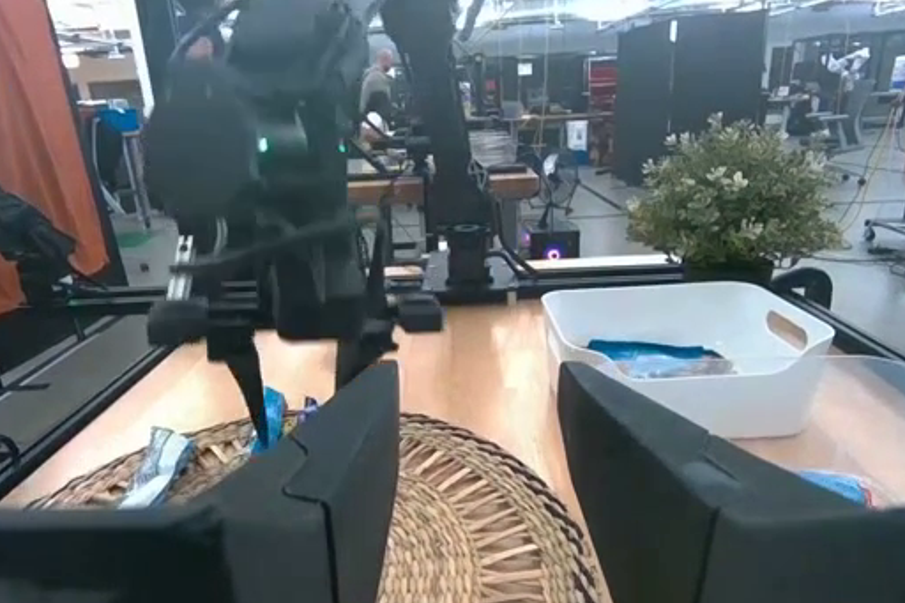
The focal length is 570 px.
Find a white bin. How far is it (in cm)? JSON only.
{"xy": [725, 317], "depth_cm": 51.5}
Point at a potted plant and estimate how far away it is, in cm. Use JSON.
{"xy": [729, 213], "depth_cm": 52.3}
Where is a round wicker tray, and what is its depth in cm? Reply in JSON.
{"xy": [486, 545], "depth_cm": 33.4}
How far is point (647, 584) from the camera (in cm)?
7.4
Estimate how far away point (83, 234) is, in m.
3.05
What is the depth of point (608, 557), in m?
0.09
